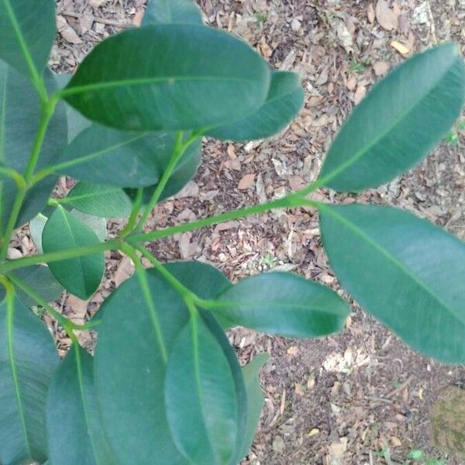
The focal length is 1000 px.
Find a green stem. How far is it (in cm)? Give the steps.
Location: (221, 218)
Edge pixels: (126, 240), (304, 200)
Span in the image = sqrt((304 - 126)**2 + (240 - 200)**2) = 182 px
Physical span ~ 9.4 cm
Depth = focal length * physical span / span in the image = 1000 * 9.4 / 182 = 51.6 cm
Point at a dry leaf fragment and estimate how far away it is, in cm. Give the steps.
Location: (67, 31)
Edge pixels: (56, 16), (77, 43)
Span in the image = sqrt((77 - 56)**2 + (43 - 16)**2) = 34 px
Physical span ~ 4.3 cm
Depth = focal length * physical span / span in the image = 1000 * 4.3 / 34 = 126.5 cm
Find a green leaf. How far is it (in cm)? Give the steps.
Location: (168, 80)
Edge pixels: (63, 91), (269, 74)
Span in the image = sqrt((269 - 63)**2 + (91 - 74)**2) = 207 px
Physical span ~ 8.9 cm
Depth = focal length * physical span / span in the image = 1000 * 8.9 / 207 = 43.0 cm
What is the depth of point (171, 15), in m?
0.569
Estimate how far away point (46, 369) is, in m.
0.644
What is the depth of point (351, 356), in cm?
152.9
